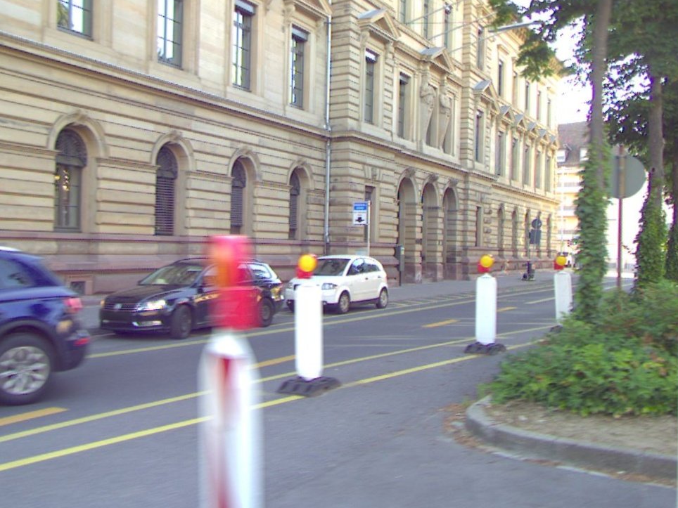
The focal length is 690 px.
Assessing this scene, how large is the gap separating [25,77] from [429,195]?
78.1 ft

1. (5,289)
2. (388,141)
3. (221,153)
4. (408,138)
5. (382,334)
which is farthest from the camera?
(408,138)

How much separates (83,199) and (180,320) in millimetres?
5704

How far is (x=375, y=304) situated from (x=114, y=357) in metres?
10.3

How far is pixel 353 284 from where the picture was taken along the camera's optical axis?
1948 cm

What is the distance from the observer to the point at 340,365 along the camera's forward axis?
8.98 m

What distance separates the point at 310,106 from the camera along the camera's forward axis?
2571cm

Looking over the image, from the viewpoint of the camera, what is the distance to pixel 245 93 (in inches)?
864

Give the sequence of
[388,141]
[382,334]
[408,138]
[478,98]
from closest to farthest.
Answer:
[382,334], [388,141], [408,138], [478,98]

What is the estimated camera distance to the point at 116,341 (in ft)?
34.7

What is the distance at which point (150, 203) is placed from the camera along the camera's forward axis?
1903cm

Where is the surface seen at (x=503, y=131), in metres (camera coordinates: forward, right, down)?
(49.02, 10.85, -7.96)

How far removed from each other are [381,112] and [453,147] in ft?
33.5

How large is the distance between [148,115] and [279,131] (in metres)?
6.68

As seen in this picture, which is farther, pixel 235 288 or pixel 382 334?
pixel 382 334

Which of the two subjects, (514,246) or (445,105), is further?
(514,246)

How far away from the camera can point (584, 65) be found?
7.62m

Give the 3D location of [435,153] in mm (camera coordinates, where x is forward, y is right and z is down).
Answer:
(34397, 4480, -4647)

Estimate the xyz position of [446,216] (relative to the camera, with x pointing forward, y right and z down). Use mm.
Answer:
(37925, 5545, -1890)

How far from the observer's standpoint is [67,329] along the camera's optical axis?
729cm

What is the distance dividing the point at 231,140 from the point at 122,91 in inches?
194

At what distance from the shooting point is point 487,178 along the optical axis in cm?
4214

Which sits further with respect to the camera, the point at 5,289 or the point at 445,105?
the point at 445,105
